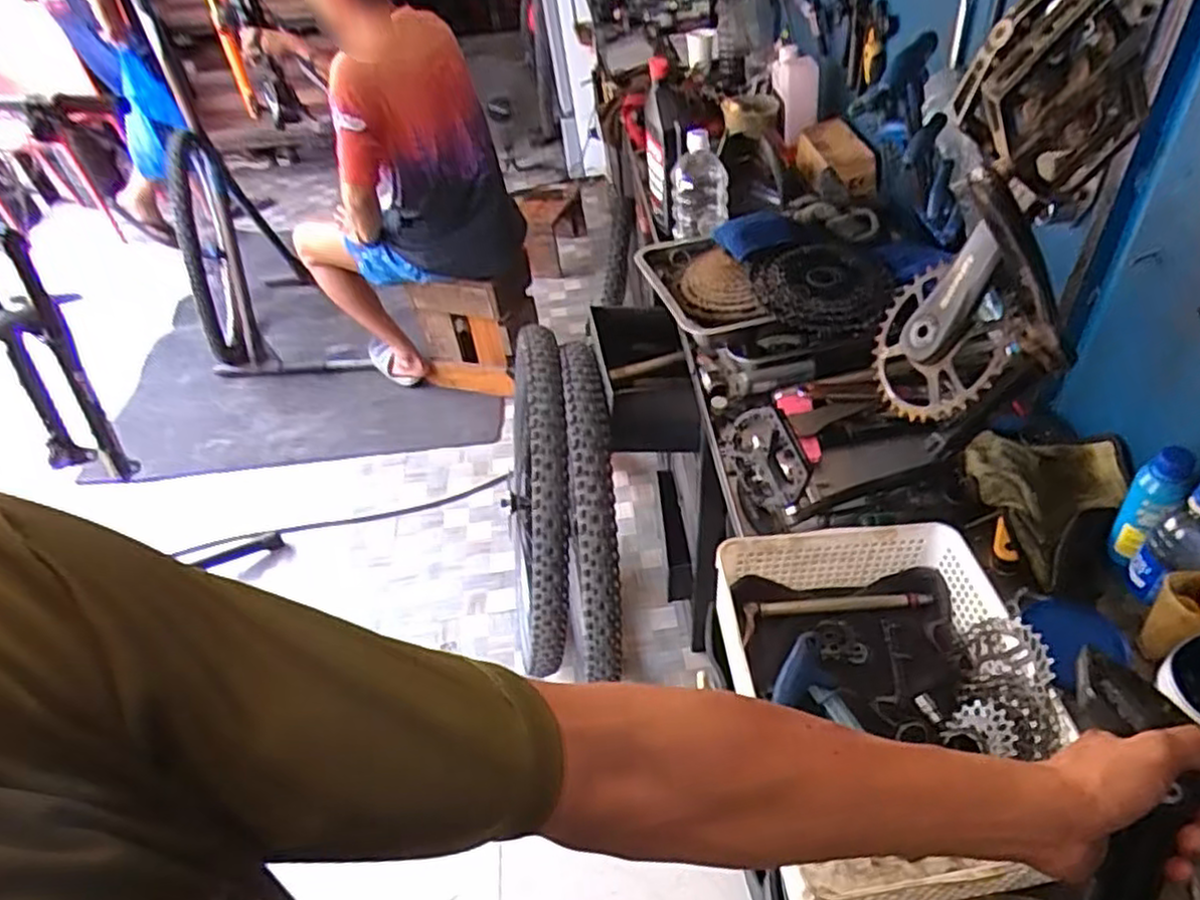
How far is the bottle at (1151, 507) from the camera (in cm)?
71.7
